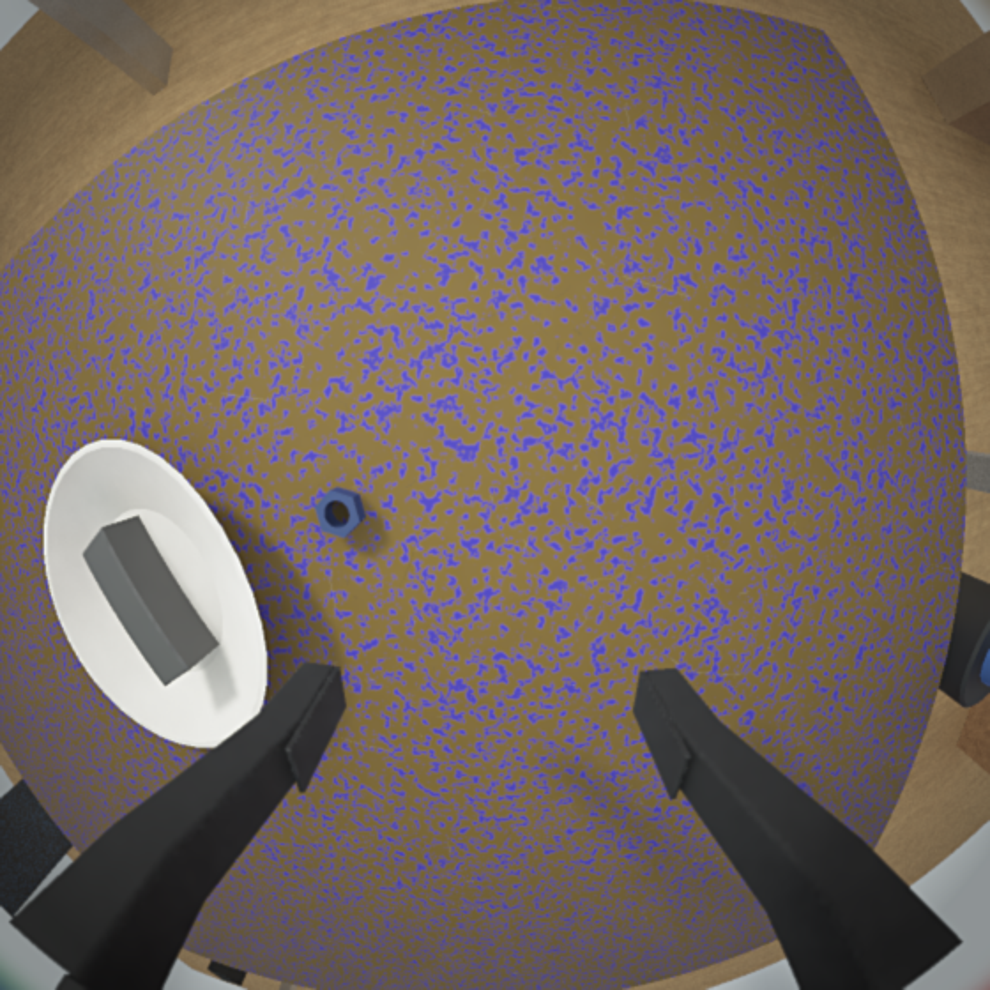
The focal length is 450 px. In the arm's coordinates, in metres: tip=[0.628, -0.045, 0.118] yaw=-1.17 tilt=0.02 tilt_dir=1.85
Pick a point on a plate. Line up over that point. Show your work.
Plate: pixel (193, 564)
Spot straight below the gripper: (494, 600)
Error right in the image: about -0.135 m
Error up in the image: about 0.009 m
Image right, in the arm's axes = (cos(yaw), sin(yaw)) = (cos(-1.17), sin(-1.17)) = (0.390, -0.921)
Image up, in the arm's axes = (-sin(yaw), cos(yaw)) = (0.921, 0.390)
Move = error right * image right + error up * image up = -0.135 * (0.390, -0.921) + 0.009 * (0.921, 0.390) = (-0.044, 0.128) m
New position = tip + move = (0.628, -0.045) + (-0.044, 0.128) = (0.584, 0.083) m
Distance to move = sqrt((-0.044)^2 + 0.128^2) = 0.135 m
Lined up before moving (within 0.02 m)? 0.135 >= 0.02, so no
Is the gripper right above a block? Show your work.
Block: pixel (147, 600)
Spot straight below the gripper: (494, 600)
Error right in the image: about -0.146 m
Error up in the image: about -0.001 m
Image right, in the arm's axes = (cos(yaw), sin(yaw)) = (cos(-1.17), sin(-1.17)) = (0.390, -0.921)
Image up, in the arm's axes = (-sin(yaw), cos(yaw)) = (0.921, 0.390)
Move = error right * image right + error up * image up = -0.146 * (0.390, -0.921) + (-0.001) * (0.921, 0.390) = (-0.058, 0.134) m
New position = tip + move = (0.628, -0.045) + (-0.058, 0.134) = (0.570, 0.089) m
Distance to move = sqrt((-0.058)^2 + 0.134^2) = 0.146 m
Lined up (within 0.02 m)? 0.146 >= 0.02, so no
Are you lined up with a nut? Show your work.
Nut: pixel (327, 511)
Spot straight below the gripper: (494, 600)
Error right in the image: about -0.064 m
Error up in the image: about 0.035 m
Image right, in the arm's axes = (cos(yaw), sin(yaw)) = (cos(-1.17), sin(-1.17)) = (0.390, -0.921)
Image up, in the arm's axes = (-sin(yaw), cos(yaw)) = (0.921, 0.390)
Move = error right * image right + error up * image up = -0.064 * (0.390, -0.921) + 0.035 * (0.921, 0.390) = (0.007, 0.073) m
New position = tip + move = (0.628, -0.045) + (0.007, 0.073) = (0.635, 0.028) m
Distance to move = sqrt(0.007^2 + 0.073^2) = 0.073 m
Lined up (within 0.02 m)? 0.073 >= 0.02, so no
